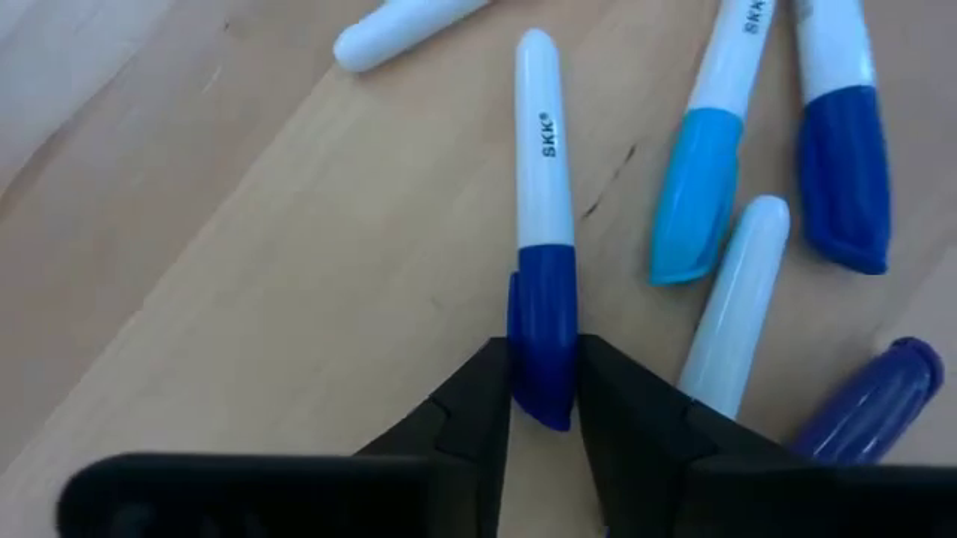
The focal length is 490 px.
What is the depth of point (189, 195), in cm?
11.3
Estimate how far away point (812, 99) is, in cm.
9.8
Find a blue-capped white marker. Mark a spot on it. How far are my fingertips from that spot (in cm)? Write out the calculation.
Where the fingertips would meet: at (528, 358), depth ≈ 11.0 cm
Blue-capped white marker: at (693, 217), depth ≈ 9.7 cm
Forward = object depth - fingertip depth = 9.7 - 11.0 = -1.3 cm
Right of the fingertips ≈ 3.2 cm
Down from the fingertips ≈ -3.0 cm
Distance = √(forward² + right² + down²) = √((-1.3)² + 3.2² + (-3.0)²) = 4.6 cm
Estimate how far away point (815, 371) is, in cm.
9.7
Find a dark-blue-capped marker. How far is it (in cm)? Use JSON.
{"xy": [842, 154], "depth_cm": 9.4}
